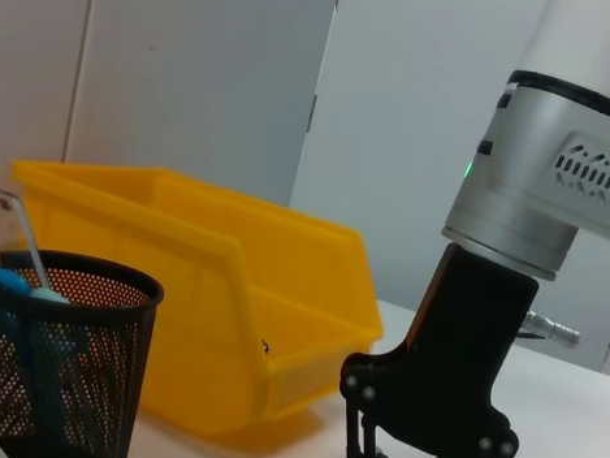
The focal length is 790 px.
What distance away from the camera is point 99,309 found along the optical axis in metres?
0.33

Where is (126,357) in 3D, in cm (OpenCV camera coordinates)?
(-7.8, 5.6, 34.7)

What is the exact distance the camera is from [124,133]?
0.61m

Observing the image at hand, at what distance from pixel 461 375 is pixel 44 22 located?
0.35 metres

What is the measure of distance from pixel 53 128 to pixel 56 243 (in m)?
0.10

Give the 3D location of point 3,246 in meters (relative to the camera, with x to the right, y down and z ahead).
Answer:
(-0.130, 0.008, 0.343)

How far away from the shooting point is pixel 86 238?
1.571ft

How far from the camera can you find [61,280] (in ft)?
1.30

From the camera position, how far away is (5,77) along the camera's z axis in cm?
49.6

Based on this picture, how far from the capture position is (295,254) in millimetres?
548

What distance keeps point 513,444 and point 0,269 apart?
0.23 meters

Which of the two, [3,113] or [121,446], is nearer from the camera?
[121,446]

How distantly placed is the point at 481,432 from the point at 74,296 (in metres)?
0.21

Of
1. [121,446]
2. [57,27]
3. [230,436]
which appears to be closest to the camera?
[121,446]

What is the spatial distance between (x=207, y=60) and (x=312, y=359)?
337 millimetres

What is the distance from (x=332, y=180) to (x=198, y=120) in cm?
25.2

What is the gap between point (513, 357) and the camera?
765mm

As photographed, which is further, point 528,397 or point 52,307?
point 528,397

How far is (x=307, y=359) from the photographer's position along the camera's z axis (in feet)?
1.47

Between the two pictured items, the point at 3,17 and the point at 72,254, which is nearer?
the point at 72,254

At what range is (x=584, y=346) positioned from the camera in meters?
0.90

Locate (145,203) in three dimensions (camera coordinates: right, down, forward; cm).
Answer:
(-12.3, -1.9, 60.7)

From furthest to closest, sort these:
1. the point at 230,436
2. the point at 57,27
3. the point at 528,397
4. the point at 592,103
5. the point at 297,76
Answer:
the point at 297,76
the point at 528,397
the point at 57,27
the point at 230,436
the point at 592,103
